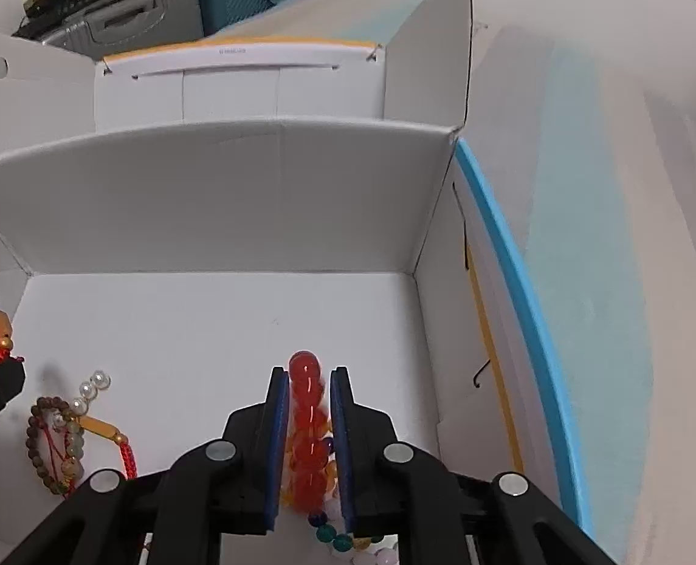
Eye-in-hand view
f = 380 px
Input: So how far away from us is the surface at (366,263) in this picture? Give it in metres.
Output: 0.26 m
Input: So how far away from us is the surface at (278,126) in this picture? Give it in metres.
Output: 0.18 m
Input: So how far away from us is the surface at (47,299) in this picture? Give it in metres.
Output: 0.23 m
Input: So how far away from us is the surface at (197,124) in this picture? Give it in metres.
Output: 0.17 m
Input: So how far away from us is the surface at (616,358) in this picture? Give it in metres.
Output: 0.24 m
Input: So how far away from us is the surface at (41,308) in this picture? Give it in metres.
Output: 0.22 m
